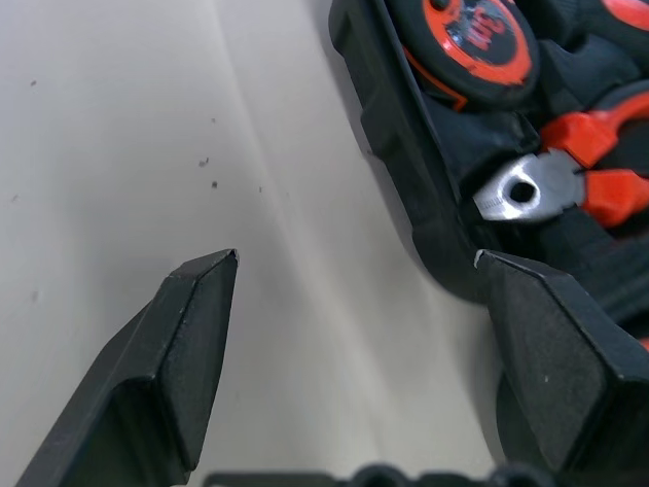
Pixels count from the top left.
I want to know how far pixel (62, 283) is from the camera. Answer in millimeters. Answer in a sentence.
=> Looking through the camera, pixel (62, 283) is about 100 mm away.
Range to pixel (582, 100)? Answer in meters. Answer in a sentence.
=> Pixel (582, 100) has a depth from the camera of 0.128 m.
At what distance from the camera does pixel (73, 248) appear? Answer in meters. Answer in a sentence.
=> Measured from the camera, pixel (73, 248) is 0.103 m away.
